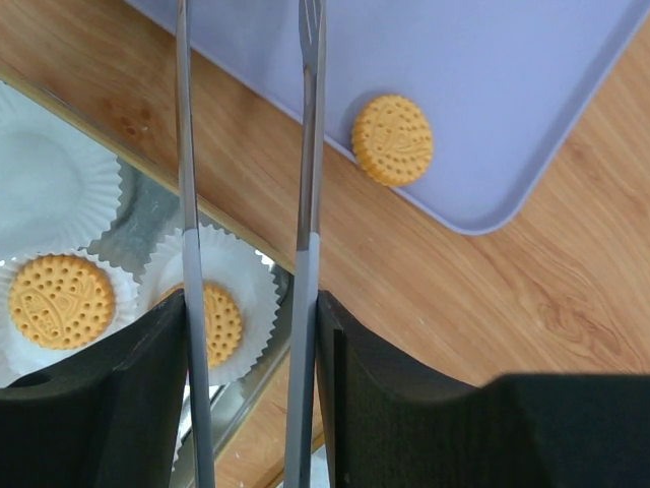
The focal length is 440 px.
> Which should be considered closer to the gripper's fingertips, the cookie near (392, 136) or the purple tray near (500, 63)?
cookie
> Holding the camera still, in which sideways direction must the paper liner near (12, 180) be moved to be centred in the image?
right
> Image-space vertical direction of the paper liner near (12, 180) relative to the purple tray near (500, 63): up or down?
down
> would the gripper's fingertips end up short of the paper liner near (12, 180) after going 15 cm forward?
no
